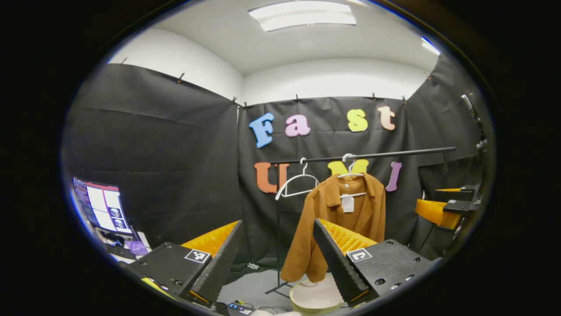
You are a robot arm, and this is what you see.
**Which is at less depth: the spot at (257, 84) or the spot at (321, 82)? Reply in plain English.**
Between the spot at (257, 84) and the spot at (321, 82), the one more in the foreground is the spot at (321, 82).

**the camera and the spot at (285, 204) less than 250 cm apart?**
Yep

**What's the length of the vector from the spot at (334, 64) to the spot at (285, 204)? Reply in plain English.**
Straight-line distance, the spot at (334, 64) to the spot at (285, 204): 218 cm.

